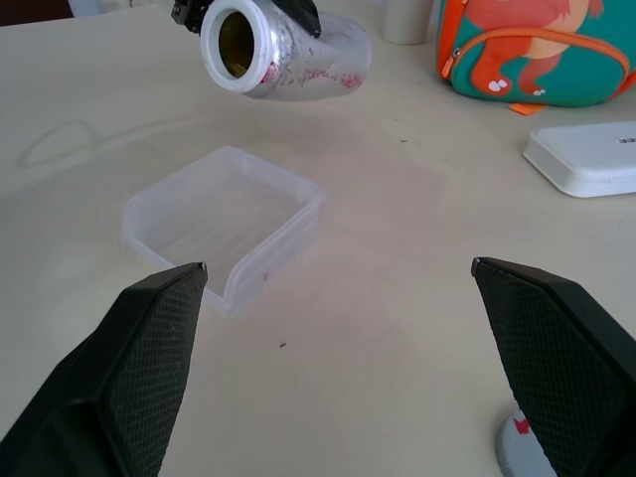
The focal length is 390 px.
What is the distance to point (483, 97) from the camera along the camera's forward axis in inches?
18.91

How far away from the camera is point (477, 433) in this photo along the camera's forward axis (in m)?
0.185

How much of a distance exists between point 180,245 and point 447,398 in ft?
0.637

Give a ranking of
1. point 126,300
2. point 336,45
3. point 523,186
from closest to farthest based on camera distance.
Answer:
point 126,300 < point 336,45 < point 523,186

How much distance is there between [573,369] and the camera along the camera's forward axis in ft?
0.212

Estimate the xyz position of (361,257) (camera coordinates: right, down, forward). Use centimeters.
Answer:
(3.5, 1.4, 27.7)

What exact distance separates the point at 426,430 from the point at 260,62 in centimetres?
21.4

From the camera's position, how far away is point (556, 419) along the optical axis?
0.225ft

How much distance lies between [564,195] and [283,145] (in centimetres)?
26.1

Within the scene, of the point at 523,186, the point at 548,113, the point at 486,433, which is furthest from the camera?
the point at 548,113

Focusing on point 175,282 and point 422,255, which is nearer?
point 175,282

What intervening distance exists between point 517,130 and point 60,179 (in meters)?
0.461

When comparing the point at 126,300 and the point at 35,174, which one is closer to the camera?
the point at 126,300

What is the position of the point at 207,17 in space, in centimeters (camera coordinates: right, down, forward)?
(-6.1, -12.9, 22.7)

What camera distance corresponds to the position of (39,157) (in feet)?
1.149

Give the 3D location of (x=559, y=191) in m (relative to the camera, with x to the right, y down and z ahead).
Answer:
(0.224, -0.042, 0.349)

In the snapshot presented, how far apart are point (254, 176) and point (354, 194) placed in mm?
87

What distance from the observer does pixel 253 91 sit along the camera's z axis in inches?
9.45

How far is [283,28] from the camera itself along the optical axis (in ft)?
0.752

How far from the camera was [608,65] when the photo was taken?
1.428 feet

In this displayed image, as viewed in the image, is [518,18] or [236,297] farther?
[518,18]

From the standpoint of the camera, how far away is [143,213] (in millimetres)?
287

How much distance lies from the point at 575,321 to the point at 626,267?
0.279m
